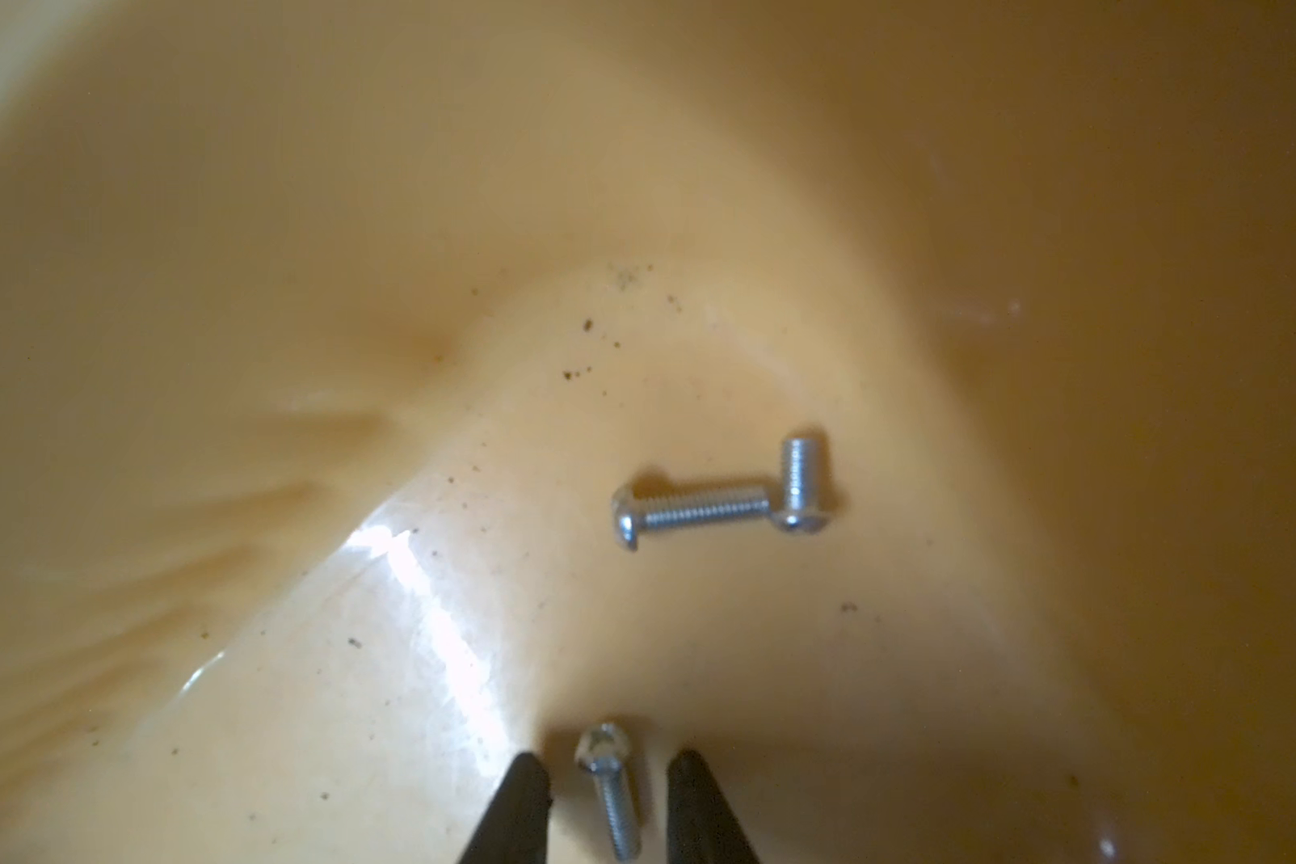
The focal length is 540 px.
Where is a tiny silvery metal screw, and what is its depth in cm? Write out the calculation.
Pixel: (602, 745)
Edge pixels: (600, 724), (612, 848)
Span in pixels = sqrt((612 - 600)^2 + (848 - 724)^2) = 125 px
True span ≈ 2.0 cm
Depth = focal length * true span / span in pixels = 540 * 2.0 / 125 = 8.6 cm
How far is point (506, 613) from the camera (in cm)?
8.9
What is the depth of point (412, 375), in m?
0.084
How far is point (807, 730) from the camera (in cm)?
8.7
